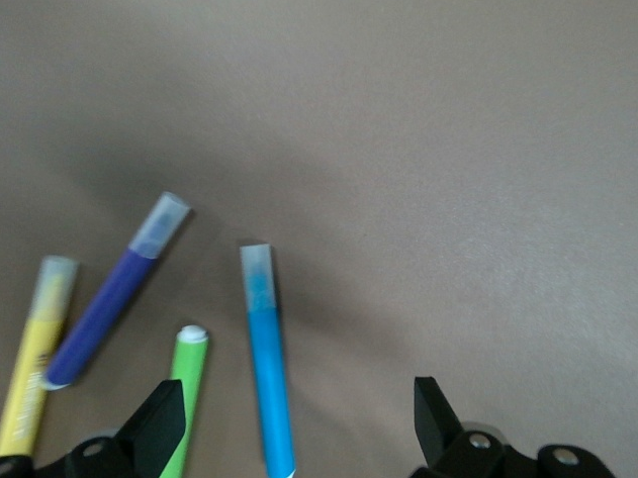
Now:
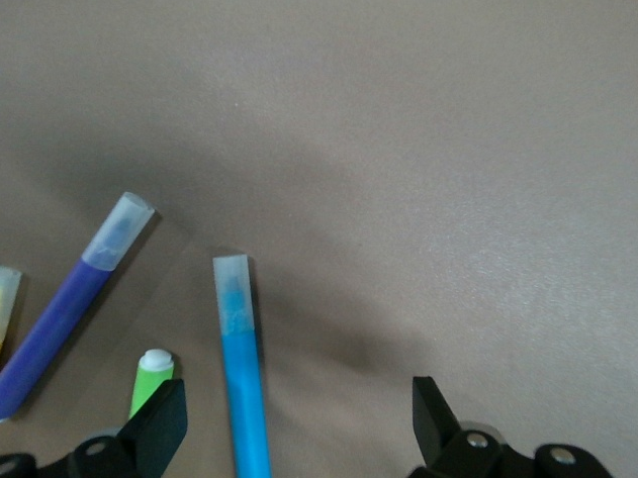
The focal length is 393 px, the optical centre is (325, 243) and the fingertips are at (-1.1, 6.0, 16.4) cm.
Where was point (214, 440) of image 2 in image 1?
[242, 406]
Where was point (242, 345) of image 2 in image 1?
[265, 320]
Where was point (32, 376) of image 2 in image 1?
[88, 349]
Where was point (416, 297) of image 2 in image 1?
[413, 279]
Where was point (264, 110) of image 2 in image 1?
[282, 121]
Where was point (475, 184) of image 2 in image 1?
[463, 182]
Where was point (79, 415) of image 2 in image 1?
[126, 382]
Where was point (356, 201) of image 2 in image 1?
[361, 198]
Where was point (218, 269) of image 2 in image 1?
[245, 256]
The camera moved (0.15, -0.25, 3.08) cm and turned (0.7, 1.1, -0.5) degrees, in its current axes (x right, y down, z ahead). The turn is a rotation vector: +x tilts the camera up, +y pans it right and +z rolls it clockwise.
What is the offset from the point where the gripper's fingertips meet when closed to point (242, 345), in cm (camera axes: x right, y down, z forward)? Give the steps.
Match in image 1: (265, 320)
Lens distortion: small
Without the rotation = (265, 320) rotated by (-0.7, -1.1, 0.5) degrees = (256, 325)
Shift in y = 325 - 345 = -20 px
Pixels from centre = 325 - 243 = 82 px
Depth = (focal length × move down - pixels from centre × move ahead) / shift = (393 × (-0.25) - 82 × 3.08) / (-20) = (-98.25 - 252.56) / (-20) = -350.81 / (-20) = 17.5 cm
Right of the camera = (x - centre x) × depth / focal length = (242 - 325) × 17.5 / 393 = -3.7 cm
Down from the camera = (y - centre y) × depth / focal length = (345 - 243) × 17.5 / 393 = 4.5 cm
Offset = (right, down, depth) - fingertips = (-3.7, 4.5, 17.5) - (-1.1, 6.0, 16.4) = (-2.6, -1.5, 1.1) cm
Between the fingers? maybe
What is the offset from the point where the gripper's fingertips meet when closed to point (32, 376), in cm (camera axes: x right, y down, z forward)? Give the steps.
Match in image 1: (88, 349)
Lens distortion: small
Without the rotation = (88, 349) rotated by (-0.7, -1.1, 0.5) degrees = (76, 353)
Shift in x = 76 - 32 = 44 px
Pixels from centre = 76 - 325 = -249 px
Depth = (focal length × move right - pixels from centre × move ahead) / shift = (393 × 0.15 - (-249) × 3.08) / 44 = (58.95 - (-766.92)) / 44 = 825.87 / 44 = 18.8 cm
Right of the camera ≈ -14.2 cm
Down from the camera ≈ 6.5 cm
Offset = (right, down, depth) - fingertips = (-14.2, 6.5, 18.8) - (-1.1, 6.0, 16.4) = (-13.1, 0.5, 2.4) cm
Between the fingers? no
